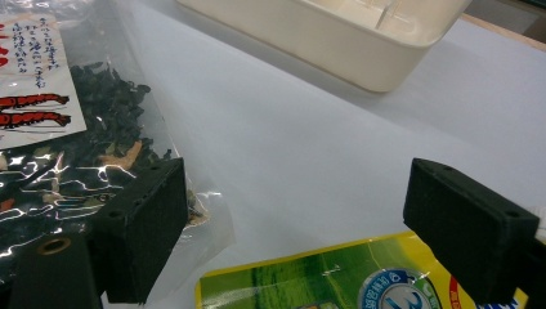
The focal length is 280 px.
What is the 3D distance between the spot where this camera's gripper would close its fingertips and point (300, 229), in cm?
4.6

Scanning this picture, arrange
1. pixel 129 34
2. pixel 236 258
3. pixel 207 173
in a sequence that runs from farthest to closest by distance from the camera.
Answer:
1. pixel 129 34
2. pixel 207 173
3. pixel 236 258

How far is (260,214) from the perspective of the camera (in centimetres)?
14.7

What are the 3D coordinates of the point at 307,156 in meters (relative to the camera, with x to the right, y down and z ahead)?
(0.022, 0.001, 0.172)

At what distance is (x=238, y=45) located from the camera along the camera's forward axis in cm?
22.3

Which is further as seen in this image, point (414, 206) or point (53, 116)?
point (53, 116)

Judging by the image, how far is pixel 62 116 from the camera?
0.164 m

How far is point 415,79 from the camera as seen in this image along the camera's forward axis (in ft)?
0.758

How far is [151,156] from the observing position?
0.157 m

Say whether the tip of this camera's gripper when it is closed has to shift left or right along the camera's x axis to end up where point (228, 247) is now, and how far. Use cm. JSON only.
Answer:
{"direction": "left", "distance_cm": 3.0}

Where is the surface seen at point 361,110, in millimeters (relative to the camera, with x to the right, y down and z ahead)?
(65, -33, 202)

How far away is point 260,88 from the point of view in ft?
0.657

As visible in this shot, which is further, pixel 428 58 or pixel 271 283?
pixel 428 58

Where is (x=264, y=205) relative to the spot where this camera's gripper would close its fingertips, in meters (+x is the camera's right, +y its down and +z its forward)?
(-0.013, 0.019, 0.038)

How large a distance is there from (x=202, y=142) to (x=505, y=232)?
0.471 ft

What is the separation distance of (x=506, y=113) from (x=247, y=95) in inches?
8.21

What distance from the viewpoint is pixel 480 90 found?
23.6 cm

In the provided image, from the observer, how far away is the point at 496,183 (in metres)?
0.182

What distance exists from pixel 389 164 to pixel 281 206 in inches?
3.07

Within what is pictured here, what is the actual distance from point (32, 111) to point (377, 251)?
205 mm

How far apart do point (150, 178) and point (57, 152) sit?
106 mm

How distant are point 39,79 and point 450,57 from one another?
0.327 m

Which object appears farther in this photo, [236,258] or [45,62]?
[45,62]

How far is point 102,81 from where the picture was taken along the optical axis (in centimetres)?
18.3

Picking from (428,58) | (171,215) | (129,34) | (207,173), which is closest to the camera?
(171,215)

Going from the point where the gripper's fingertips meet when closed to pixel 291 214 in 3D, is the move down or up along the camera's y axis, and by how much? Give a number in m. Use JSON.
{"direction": "down", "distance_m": 0.024}

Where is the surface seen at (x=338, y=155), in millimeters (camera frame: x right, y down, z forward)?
(42, 0, 176)
